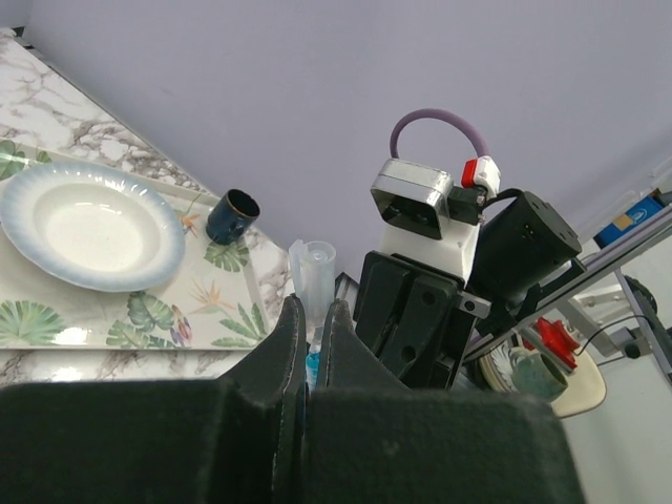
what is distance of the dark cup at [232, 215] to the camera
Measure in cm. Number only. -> 64.9
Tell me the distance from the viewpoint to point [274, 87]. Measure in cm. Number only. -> 71.4
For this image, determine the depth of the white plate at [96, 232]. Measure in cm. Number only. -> 53.1
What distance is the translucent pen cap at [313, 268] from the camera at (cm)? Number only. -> 12.9
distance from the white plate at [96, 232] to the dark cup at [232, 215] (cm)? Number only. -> 19.2
